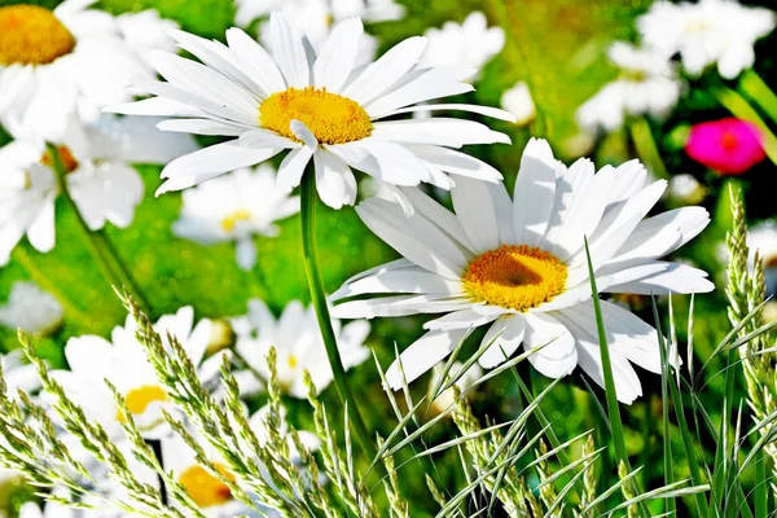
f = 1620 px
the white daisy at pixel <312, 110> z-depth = 31.9 centimeters.
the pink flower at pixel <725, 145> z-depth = 60.8 centimeters.
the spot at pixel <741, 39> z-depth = 62.8 centimeters.
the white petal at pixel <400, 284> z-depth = 31.0 centimeters.
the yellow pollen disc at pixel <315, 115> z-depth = 31.6 centimeters.
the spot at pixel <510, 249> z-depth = 33.1 centimeters.
